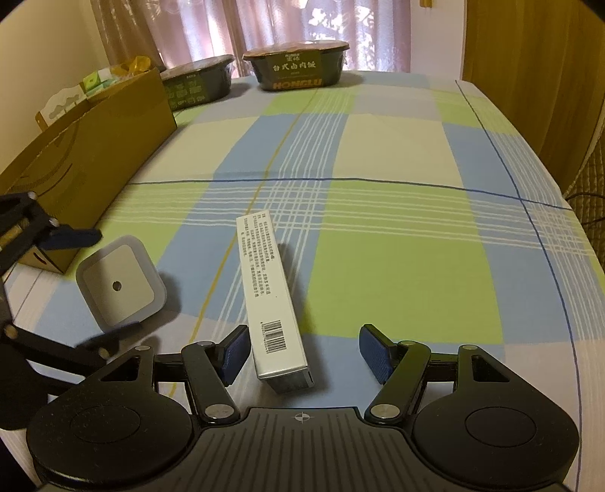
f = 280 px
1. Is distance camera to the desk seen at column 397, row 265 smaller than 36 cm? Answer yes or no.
Yes.
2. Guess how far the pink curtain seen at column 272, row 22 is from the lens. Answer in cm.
The camera is 106 cm from the pink curtain seen at column 272, row 22.
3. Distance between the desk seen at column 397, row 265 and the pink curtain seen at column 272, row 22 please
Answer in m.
Estimated: 1.51 m.
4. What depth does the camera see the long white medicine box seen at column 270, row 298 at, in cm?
The depth is 16 cm.
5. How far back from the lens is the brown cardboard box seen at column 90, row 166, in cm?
Approximately 28 cm.
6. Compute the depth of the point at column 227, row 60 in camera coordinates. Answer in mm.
Maybe 453 mm.
